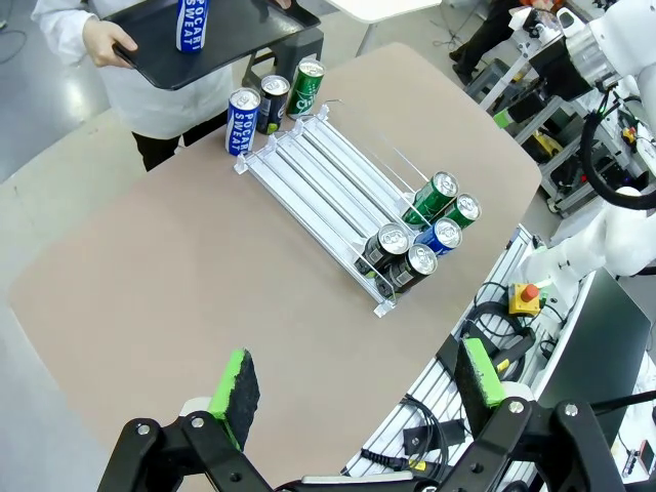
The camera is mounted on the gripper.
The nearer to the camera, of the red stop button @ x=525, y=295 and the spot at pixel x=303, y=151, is the spot at pixel x=303, y=151.
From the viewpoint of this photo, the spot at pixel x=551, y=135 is 217.4 centimetres away.
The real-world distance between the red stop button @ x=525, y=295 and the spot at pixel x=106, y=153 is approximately 178.7 centimetres.
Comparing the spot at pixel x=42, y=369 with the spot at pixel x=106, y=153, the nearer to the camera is the spot at pixel x=42, y=369.
